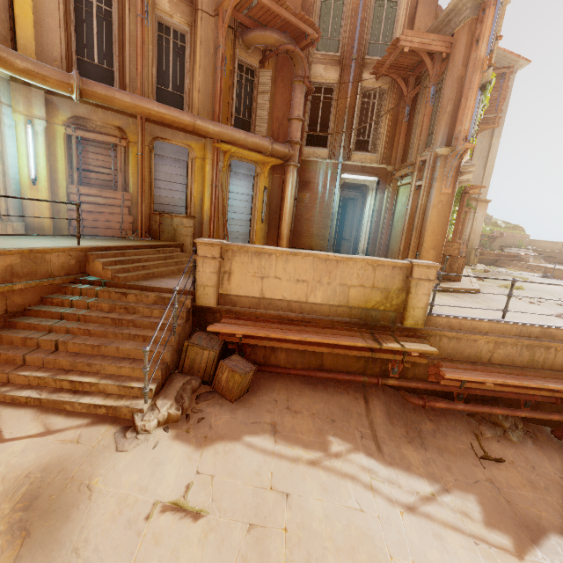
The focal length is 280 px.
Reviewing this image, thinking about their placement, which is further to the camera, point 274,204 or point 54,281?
point 274,204

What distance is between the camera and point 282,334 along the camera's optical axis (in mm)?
5793

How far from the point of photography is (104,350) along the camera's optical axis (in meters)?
5.29

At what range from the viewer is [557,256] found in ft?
88.1

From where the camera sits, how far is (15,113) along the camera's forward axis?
7.33m

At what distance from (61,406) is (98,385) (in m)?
0.57

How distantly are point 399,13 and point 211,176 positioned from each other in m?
10.5

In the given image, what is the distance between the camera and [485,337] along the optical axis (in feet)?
20.9

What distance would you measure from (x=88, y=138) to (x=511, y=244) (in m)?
34.8

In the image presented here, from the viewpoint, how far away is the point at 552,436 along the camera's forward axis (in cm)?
660

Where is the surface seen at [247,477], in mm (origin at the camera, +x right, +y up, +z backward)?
(-501, -2895, -4164)

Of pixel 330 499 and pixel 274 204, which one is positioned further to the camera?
pixel 274 204

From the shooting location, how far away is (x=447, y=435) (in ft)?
19.8

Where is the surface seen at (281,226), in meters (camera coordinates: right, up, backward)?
(-0.02, 2.48, -12.68)

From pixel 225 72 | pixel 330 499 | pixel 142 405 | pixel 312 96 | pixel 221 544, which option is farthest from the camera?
pixel 312 96

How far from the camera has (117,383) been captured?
4.78 meters

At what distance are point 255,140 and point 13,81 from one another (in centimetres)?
684

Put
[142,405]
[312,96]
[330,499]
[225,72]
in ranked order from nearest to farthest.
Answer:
1. [330,499]
2. [142,405]
3. [225,72]
4. [312,96]

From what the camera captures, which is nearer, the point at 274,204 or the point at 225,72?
the point at 225,72

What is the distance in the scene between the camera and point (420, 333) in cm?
643

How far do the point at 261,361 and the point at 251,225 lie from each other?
774cm

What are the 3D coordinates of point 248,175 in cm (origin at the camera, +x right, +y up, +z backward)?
(-145, 466, -1238)

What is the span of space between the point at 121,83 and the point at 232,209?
5.46 m
